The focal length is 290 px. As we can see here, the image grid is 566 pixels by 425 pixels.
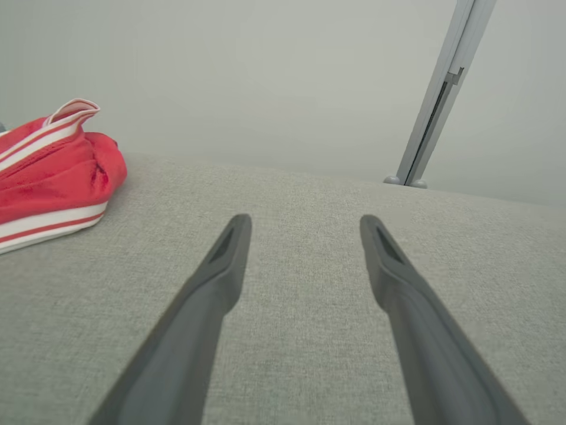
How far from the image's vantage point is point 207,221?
0.27m

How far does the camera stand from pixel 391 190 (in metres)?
0.37

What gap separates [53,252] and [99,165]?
0.292 feet

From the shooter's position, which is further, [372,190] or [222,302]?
[372,190]

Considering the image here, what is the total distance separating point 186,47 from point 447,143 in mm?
596

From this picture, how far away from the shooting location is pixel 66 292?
0.667 ft

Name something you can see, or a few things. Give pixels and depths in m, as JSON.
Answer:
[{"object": "striped garment", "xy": [27, 176], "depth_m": 0.245}]

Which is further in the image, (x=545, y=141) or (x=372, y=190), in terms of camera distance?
(x=545, y=141)

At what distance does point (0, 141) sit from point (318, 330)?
33.7 cm

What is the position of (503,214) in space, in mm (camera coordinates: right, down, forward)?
(288, 3, 343)

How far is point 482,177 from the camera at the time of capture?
658mm

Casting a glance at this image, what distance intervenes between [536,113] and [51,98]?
1.08 metres

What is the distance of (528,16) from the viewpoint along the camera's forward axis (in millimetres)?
458

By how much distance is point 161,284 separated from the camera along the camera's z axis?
0.21 m

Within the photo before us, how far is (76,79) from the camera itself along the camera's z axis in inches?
25.07

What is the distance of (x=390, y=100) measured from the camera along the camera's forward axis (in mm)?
583

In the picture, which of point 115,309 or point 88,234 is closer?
point 115,309

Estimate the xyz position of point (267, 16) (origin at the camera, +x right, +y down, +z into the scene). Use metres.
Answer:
(-0.029, -0.366, 0.525)
